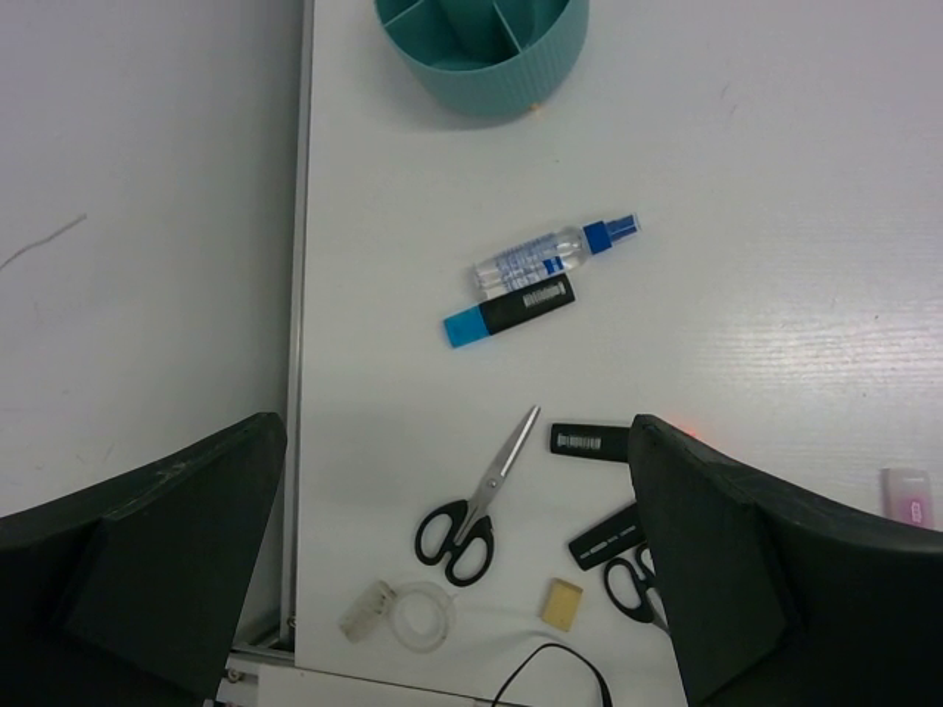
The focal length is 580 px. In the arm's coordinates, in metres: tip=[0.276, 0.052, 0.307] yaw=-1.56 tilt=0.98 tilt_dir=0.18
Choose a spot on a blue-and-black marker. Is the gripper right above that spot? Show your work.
Blue-and-black marker: at (509, 311)
Spot straight below the gripper: (568, 410)
Gap right in the picture ≈ -0.042 m
Gap up in the picture ≈ 0.076 m
Picture right, in the arm's axes = (cos(yaw), sin(yaw)) = (cos(-1.56), sin(-1.56)) = (0.011, -1.000)
Picture up, in the arm's axes = (-sin(yaw), cos(yaw)) = (1.000, 0.011)
Move = gap right · picture right + gap up · picture up = -0.042 · (0.011, -1.000) + 0.076 · (1.000, 0.011) = (0.076, 0.043) m
Target = tip + move = (0.276, 0.052) + (0.076, 0.043) = (0.352, 0.095) m
Distance to move = √(0.076² + 0.043²) = 0.087 m
Lined up (within 0.02 m)? 0.087 ≥ 0.02, so no
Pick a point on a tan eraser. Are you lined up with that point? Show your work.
Tan eraser: at (562, 598)
Spot straight below the gripper: (568, 410)
Gap right in the picture ≈ -0.007 m
Gap up in the picture ≈ -0.143 m
Picture right, in the arm's axes = (cos(yaw), sin(yaw)) = (cos(-1.56), sin(-1.56)) = (0.011, -1.000)
Picture up, in the arm's axes = (-sin(yaw), cos(yaw)) = (1.000, 0.011)
Move = gap right · picture right + gap up · picture up = -0.007 · (0.011, -1.000) + (-0.143) · (1.000, 0.011) = (-0.143, 0.005) m
Target = tip + move = (0.276, 0.052) + (-0.143, 0.005) = (0.133, 0.057) m
Distance to move = √((-0.143)² + 0.005²) = 0.143 m
Lined up (within 0.02 m)? 0.143 ≥ 0.02, so no
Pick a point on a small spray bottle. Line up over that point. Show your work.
Small spray bottle: at (553, 258)
Spot straight below the gripper: (568, 410)
Gap right in the picture ≈ -0.006 m
Gap up in the picture ≈ 0.113 m
Picture right, in the arm's axes = (cos(yaw), sin(yaw)) = (cos(-1.56), sin(-1.56)) = (0.011, -1.000)
Picture up, in the arm's axes = (-sin(yaw), cos(yaw)) = (1.000, 0.011)
Move = gap right · picture right + gap up · picture up = -0.006 · (0.011, -1.000) + 0.113 · (1.000, 0.011) = (0.113, 0.007) m
Target = tip + move = (0.276, 0.052) + (0.113, 0.007) = (0.389, 0.059) m
Distance to move = √(0.113² + 0.007²) = 0.113 m
Already lined up (within 0.02 m)? 0.113 ≥ 0.02, so no
